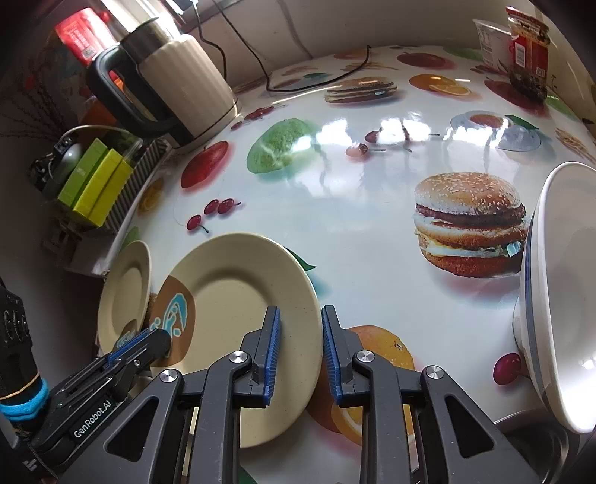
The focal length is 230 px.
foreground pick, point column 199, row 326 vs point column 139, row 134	point column 199, row 326
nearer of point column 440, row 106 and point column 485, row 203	point column 485, row 203
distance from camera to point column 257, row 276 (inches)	5.7
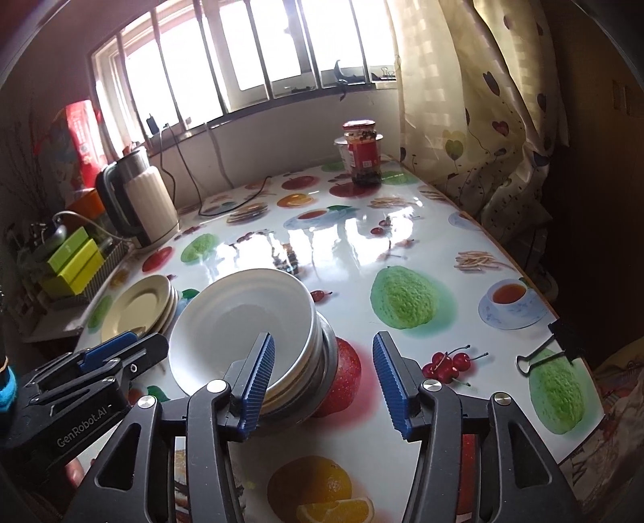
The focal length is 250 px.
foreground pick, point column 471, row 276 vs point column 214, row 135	point column 471, row 276
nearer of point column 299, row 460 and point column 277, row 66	point column 299, row 460
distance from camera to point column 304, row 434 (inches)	6.7
